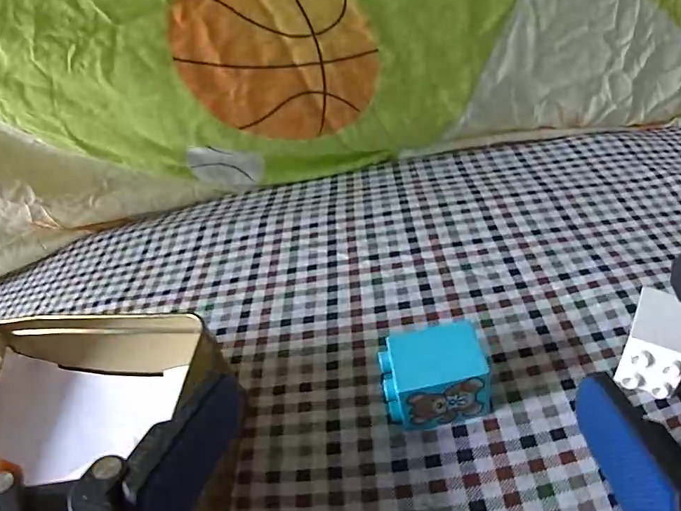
Query: Would a small pan to the left move the gold box @ (135, 345) closer to the edge of the picture?
(A) no (B) yes
Result: (A) no
Query: After a quarter turn to the left, which edge would the gold box @ (135, 345) be closer to, the top or bottom?
(A) bottom (B) top
Result: (A) bottom
